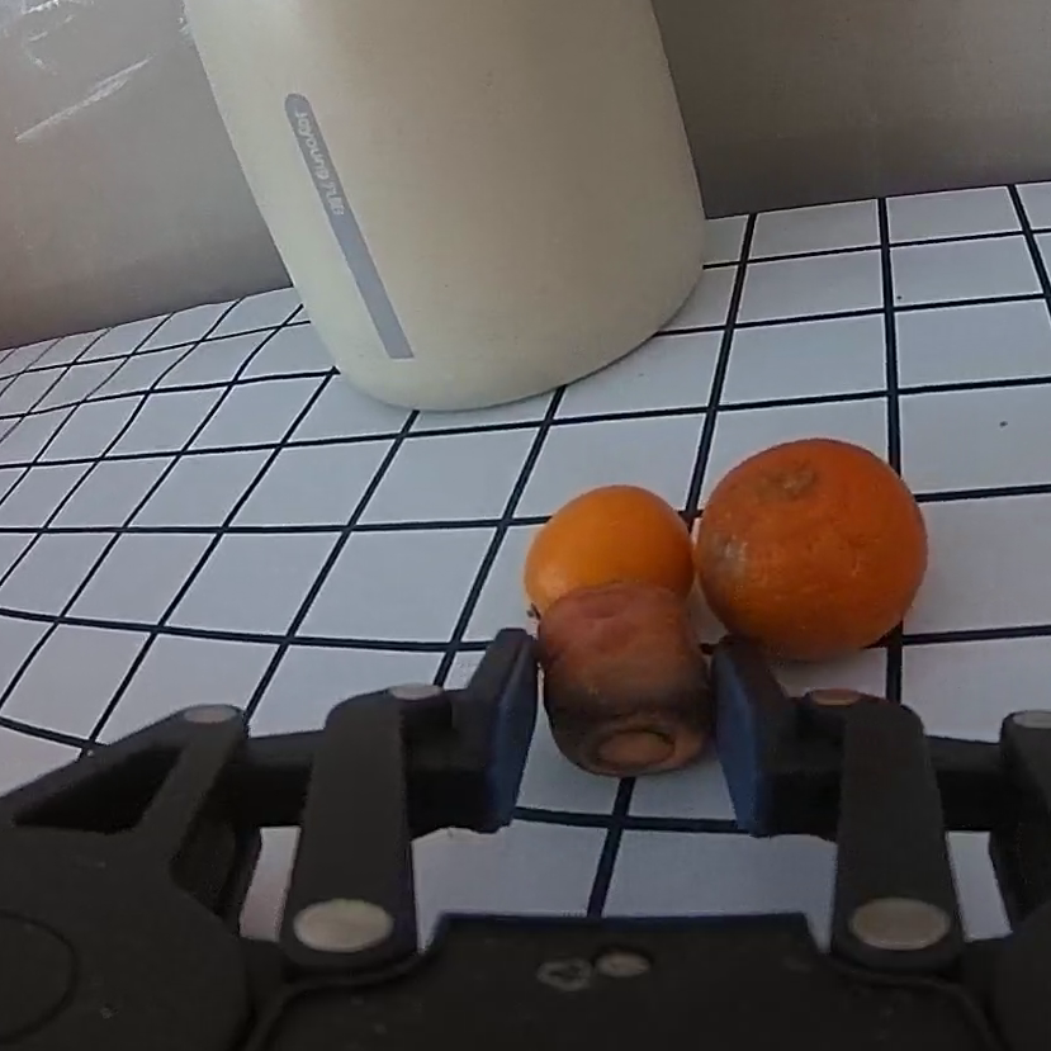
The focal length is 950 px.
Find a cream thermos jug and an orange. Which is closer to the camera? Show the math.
Cream thermos jug: pixel (426, 32), depth ≈ 21.4 cm
Orange: pixel (813, 547), depth ≈ 15.8 cm
Depths: 15.8 < 21.4
Answer: orange
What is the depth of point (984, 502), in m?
0.195
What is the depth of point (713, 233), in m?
0.331
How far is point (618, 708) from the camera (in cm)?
13.1
